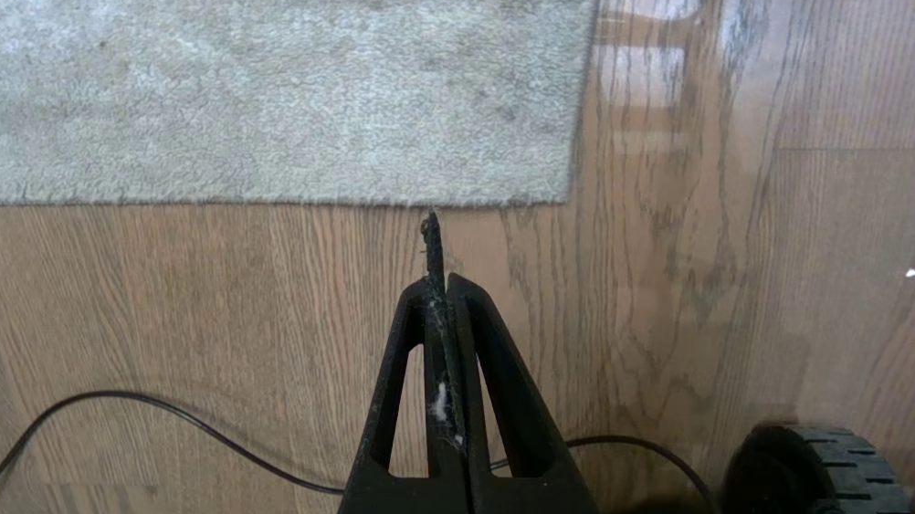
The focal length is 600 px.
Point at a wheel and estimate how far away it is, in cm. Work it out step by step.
Location: (807, 471)
Edge pixels: (724, 486), (896, 482)
Apparent size = sqrt((896 - 724)^2 + (486 - 482)^2) = 172 px
Actual size ≈ 13.9 cm
Depth = focal length * actual size / apparent size = 600 * 13.9 / 172 = 48.5 cm
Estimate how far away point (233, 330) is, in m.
0.502
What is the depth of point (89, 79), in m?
0.417
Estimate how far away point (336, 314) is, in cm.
49.6
